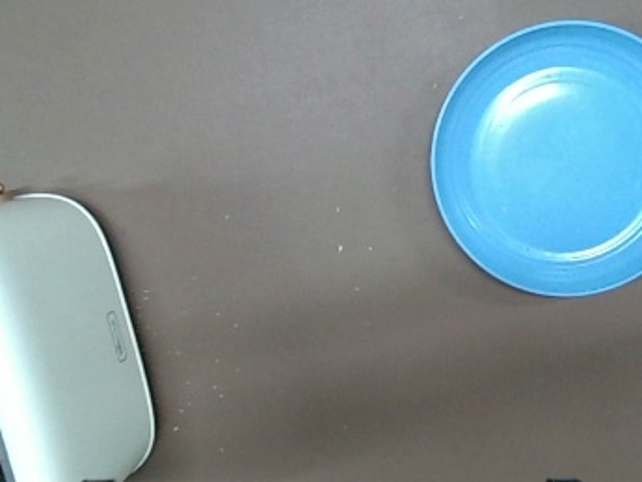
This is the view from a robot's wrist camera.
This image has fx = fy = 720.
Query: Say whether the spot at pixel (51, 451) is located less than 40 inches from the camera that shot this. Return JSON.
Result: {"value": true}
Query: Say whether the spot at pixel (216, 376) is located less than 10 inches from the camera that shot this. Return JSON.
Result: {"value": false}
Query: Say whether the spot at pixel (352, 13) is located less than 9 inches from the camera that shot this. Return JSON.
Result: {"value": false}
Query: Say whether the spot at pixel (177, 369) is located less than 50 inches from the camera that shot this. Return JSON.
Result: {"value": true}
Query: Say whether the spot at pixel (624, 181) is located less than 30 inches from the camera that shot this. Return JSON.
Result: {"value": true}
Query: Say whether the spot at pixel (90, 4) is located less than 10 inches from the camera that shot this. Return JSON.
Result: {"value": false}
